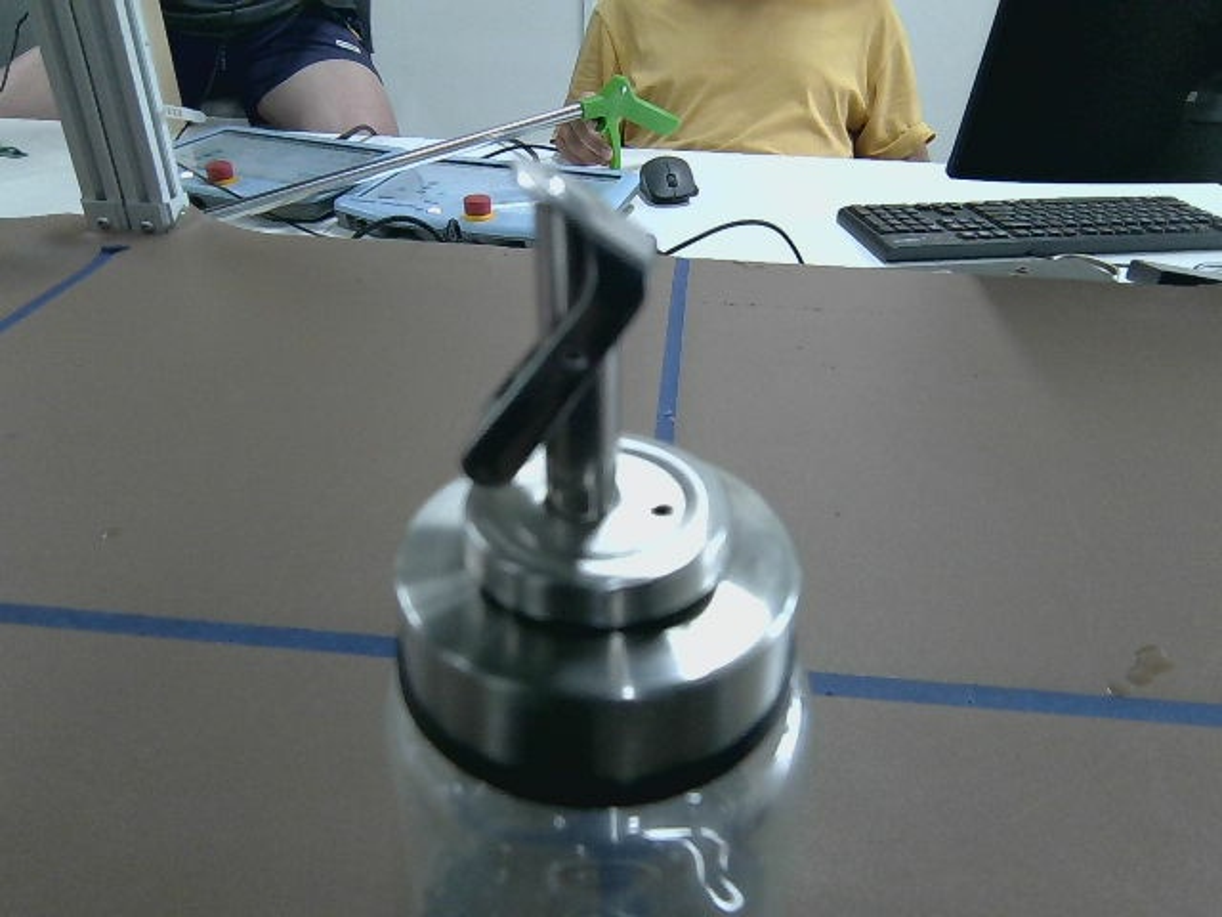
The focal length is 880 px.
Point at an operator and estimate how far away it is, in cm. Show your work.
Pixel: (745, 65)
Edges: (571, 80), (915, 80)
Size in the image = 915 - 571 = 344 px
True size ≈ 54.3 cm
Distance = focal length · true size / size in the image = 880 · 54.3 / 344 = 138.9 cm
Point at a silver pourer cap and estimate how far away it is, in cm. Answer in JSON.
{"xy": [594, 554], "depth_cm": 10.1}
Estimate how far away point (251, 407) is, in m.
0.45
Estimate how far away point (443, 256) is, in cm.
63.4
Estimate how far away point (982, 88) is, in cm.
66.2
